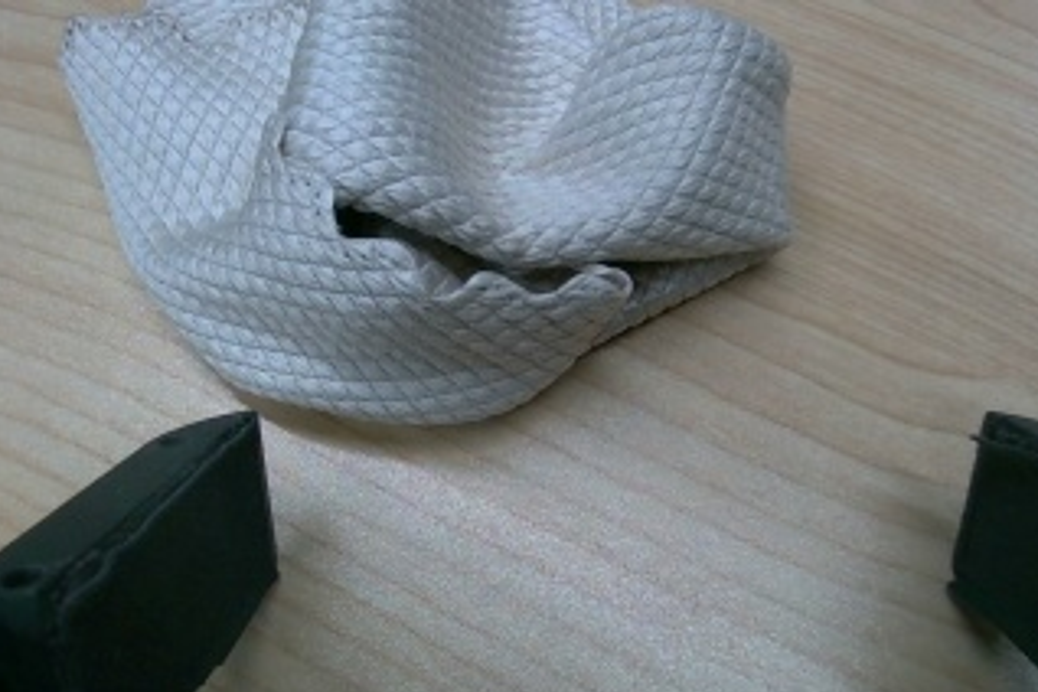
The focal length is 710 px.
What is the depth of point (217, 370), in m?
0.103
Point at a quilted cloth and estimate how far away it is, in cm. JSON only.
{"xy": [432, 184], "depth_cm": 8.6}
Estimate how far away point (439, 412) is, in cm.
10.0
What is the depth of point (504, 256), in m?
0.090
